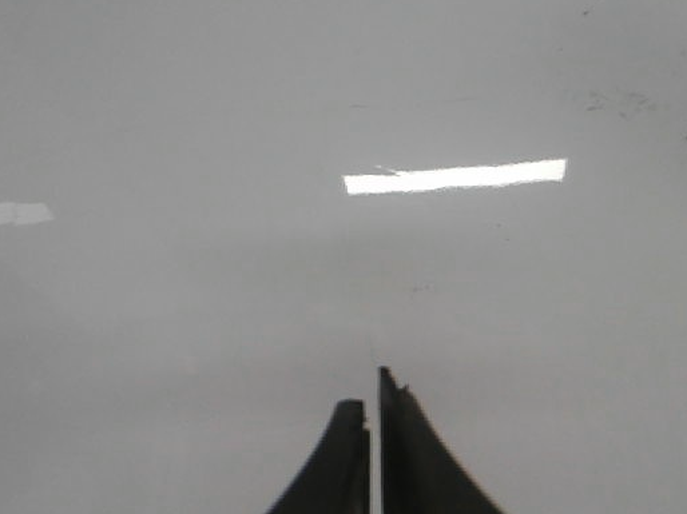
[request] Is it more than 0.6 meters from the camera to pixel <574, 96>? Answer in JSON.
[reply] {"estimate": false}
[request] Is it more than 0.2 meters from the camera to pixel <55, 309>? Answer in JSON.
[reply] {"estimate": true}
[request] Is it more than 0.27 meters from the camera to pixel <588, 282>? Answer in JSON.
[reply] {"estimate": true}
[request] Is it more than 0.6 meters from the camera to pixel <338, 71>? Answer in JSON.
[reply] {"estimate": false}
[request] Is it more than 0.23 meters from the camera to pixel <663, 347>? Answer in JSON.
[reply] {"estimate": true}
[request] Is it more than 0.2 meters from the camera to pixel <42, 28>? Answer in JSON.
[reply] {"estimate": true}
